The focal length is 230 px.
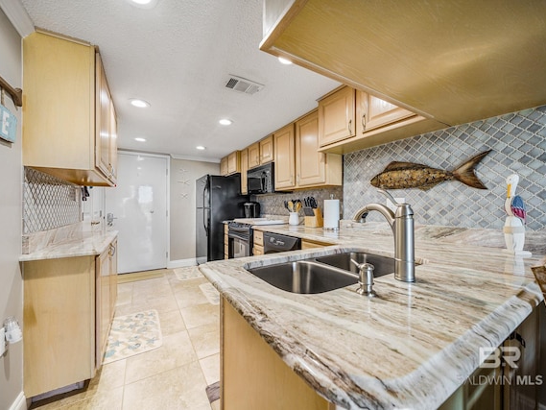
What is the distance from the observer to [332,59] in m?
0.87

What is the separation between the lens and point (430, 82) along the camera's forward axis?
3.42ft

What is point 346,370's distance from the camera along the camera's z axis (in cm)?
33

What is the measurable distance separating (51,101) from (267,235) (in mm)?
1975

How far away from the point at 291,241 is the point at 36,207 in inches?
75.8

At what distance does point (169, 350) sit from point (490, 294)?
81.3 inches

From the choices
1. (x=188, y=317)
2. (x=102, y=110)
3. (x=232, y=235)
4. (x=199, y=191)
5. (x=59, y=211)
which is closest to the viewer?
(x=102, y=110)

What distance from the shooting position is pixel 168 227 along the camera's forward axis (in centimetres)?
432

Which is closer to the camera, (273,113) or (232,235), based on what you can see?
(273,113)

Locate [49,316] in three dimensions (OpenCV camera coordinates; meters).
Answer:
(-1.32, 0.65, 1.30)

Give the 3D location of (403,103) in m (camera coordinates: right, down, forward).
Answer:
(0.71, -0.56, 1.26)

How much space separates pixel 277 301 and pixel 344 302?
0.17m

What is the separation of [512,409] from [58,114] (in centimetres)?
260

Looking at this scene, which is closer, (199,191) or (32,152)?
(32,152)

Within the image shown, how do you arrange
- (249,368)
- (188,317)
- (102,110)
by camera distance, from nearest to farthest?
(249,368) → (102,110) → (188,317)

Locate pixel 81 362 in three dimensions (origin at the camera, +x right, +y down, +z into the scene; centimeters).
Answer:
(-119, 97, 137)

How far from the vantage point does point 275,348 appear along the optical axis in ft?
1.35

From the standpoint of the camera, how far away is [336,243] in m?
1.65

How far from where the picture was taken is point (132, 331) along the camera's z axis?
2045 mm

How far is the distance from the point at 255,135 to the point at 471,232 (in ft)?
8.48

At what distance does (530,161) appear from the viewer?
50.5 inches

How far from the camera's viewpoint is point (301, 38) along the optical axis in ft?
2.47

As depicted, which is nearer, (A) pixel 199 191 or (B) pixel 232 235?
(B) pixel 232 235
